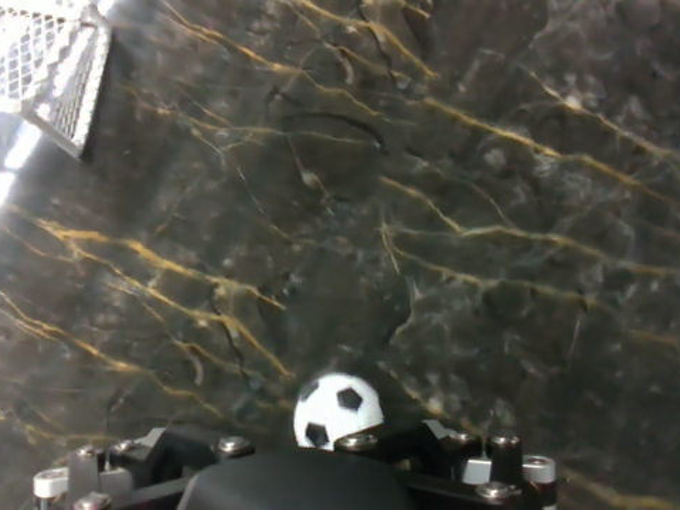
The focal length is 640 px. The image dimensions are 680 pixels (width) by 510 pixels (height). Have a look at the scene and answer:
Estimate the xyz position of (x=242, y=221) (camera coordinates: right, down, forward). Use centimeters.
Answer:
(-4.2, -1.4, 27.6)

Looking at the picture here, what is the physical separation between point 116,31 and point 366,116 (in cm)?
11.9

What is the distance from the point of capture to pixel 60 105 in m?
0.25

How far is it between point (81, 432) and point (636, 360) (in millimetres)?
233

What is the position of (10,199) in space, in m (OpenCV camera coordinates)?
(-0.143, -0.024, 0.272)

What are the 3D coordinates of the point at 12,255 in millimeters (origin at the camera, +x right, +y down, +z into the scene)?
(-141, 0, 269)

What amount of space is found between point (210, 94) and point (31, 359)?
0.450 ft

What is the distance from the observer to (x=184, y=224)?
275 mm

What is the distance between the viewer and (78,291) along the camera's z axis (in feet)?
0.88

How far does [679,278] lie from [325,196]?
155 mm

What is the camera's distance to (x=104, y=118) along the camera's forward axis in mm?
279

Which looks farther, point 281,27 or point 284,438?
point 281,27

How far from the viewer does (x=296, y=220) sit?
27.7cm

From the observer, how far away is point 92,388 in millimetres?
264

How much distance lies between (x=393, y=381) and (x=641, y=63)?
0.592 feet

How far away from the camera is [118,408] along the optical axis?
26.3cm

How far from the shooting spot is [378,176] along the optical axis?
28.2 centimetres

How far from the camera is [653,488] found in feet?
0.88

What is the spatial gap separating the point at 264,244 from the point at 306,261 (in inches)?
0.78
